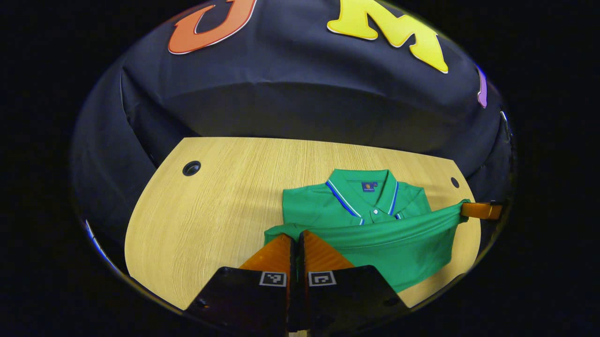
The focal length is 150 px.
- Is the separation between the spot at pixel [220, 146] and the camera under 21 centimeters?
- nope
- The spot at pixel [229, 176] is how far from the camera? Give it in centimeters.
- The spot at pixel [229, 176] sits about 29.5 centimeters away.
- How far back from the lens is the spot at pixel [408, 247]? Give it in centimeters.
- The depth is 17.6 centimeters.
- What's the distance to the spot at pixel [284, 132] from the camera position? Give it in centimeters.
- Somewhere near 37.6 centimeters.
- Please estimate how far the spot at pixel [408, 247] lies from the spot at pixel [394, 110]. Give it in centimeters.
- Straight line: 34.2 centimeters.
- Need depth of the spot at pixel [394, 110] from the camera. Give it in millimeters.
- The spot at pixel [394, 110] sits about 285 millimeters away.
